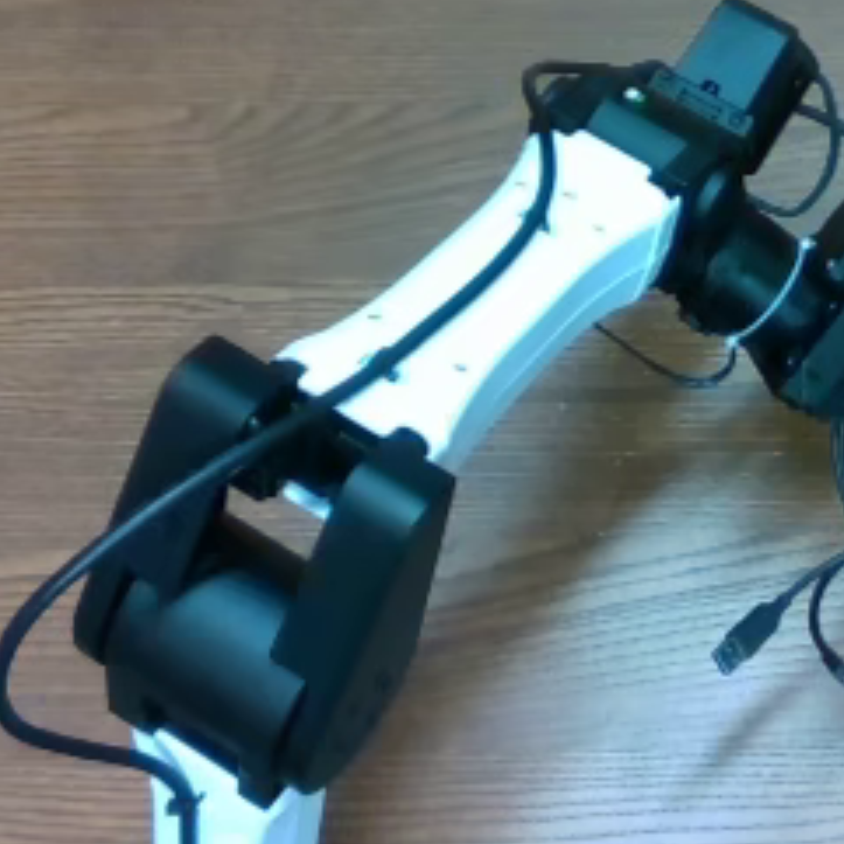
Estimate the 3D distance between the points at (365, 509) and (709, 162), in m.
0.22
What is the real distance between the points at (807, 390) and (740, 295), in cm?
5.2
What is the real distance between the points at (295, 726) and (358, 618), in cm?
4.4
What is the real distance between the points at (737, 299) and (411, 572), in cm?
27.4
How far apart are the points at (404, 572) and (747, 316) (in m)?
0.28
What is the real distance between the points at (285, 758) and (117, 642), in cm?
6.6
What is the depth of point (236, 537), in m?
0.52
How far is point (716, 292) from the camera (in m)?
0.71
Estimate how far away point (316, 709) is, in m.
0.48
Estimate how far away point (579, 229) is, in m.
0.57
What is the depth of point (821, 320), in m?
0.71
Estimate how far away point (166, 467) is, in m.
0.48
